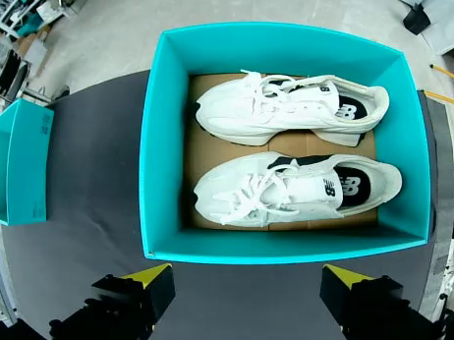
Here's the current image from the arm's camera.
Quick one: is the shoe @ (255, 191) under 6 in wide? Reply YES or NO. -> YES
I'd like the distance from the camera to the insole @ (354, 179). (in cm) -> 28.9 cm
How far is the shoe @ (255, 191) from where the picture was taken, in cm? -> 24.7 cm
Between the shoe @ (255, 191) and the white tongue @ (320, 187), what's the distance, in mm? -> 81 mm
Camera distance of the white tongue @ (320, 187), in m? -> 0.245 m
